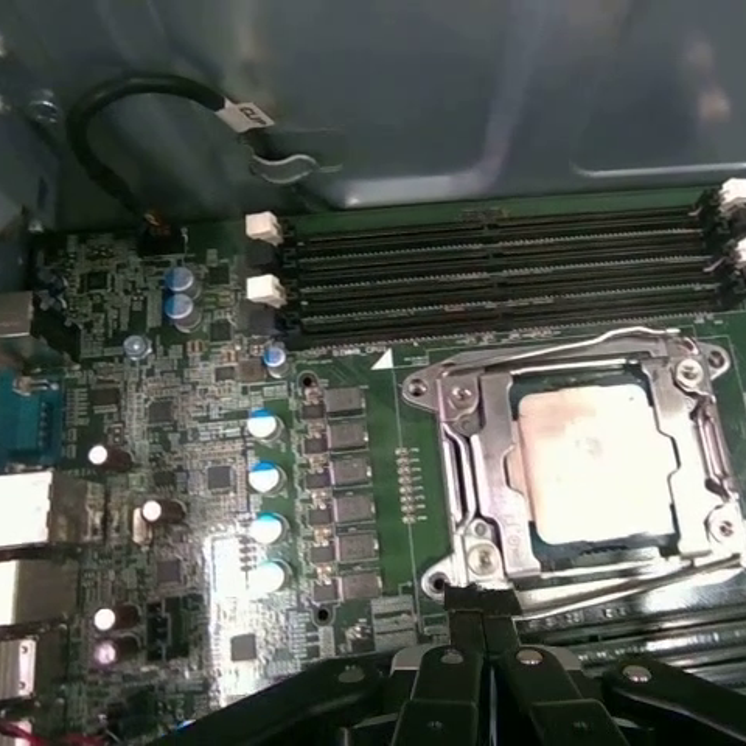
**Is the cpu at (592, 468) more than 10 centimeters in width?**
No.

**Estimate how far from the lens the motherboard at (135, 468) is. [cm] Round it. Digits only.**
18

